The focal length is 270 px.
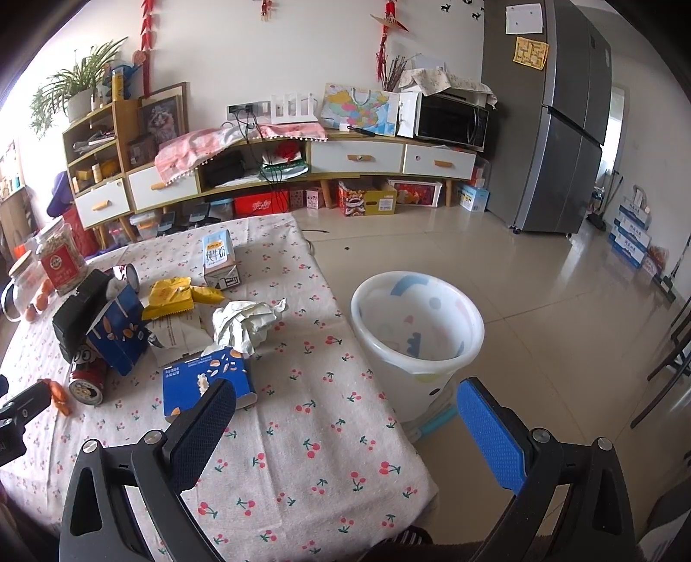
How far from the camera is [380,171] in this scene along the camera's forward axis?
4.059ft

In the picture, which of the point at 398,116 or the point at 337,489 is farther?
the point at 398,116

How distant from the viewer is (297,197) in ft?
4.282

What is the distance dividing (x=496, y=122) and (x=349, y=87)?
2.963ft

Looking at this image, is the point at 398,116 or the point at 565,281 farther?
the point at 398,116

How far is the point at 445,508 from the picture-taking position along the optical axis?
1.270ft

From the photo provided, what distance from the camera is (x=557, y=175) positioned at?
1058 mm

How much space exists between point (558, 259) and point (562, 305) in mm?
508

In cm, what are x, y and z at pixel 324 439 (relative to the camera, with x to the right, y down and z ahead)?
(-2.0, 11.6, 20.7)

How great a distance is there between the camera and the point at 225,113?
1028mm

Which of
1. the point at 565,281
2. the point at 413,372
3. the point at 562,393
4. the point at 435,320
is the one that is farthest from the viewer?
the point at 565,281

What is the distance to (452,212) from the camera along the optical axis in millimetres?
1451

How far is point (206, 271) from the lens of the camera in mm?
319

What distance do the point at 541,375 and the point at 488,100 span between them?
1.391 meters

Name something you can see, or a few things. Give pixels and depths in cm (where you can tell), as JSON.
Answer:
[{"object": "white bin", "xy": [416, 328], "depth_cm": 47.1}, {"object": "blue carton", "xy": [204, 383]}]

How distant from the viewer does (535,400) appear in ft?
1.829

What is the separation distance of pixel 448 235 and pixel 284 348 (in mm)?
1142

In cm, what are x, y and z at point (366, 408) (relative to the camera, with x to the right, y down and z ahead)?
(1.8, 9.6, 23.3)
